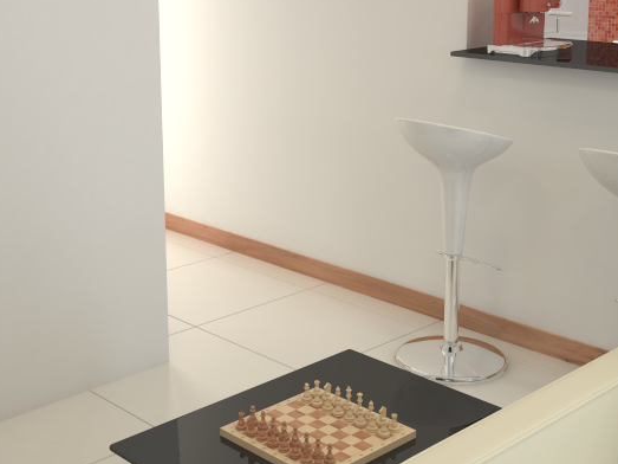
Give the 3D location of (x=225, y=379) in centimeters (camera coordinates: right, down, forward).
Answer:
(-33, 57, 412)

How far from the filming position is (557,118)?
162 inches

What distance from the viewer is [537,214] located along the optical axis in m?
4.27

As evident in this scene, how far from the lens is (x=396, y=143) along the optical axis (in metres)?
4.72

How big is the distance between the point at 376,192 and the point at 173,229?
162cm

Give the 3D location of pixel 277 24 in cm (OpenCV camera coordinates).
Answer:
(-16, -103, 511)

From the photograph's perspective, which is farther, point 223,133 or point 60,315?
point 223,133

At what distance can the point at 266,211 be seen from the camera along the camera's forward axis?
5443 millimetres

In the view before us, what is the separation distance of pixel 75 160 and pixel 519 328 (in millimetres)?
1962

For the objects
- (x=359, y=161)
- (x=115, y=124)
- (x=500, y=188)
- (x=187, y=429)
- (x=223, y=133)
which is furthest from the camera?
(x=223, y=133)

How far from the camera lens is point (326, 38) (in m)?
4.89

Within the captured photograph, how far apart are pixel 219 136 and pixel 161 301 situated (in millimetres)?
1626

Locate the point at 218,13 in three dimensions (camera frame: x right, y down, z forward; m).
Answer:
(-0.48, -1.14, 5.40)

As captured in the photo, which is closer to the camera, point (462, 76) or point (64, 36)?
point (64, 36)

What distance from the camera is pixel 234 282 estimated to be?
5.20 metres

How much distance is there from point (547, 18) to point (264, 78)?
1.42 metres

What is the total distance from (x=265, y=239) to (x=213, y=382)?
4.97 ft

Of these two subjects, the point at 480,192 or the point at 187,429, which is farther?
the point at 480,192

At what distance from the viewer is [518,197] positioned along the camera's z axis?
14.2 feet

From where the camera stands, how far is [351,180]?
4.96 m

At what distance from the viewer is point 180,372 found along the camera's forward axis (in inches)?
165

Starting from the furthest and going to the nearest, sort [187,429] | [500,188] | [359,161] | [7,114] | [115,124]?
[359,161] > [500,188] > [115,124] > [7,114] > [187,429]

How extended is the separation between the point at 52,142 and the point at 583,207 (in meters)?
2.03
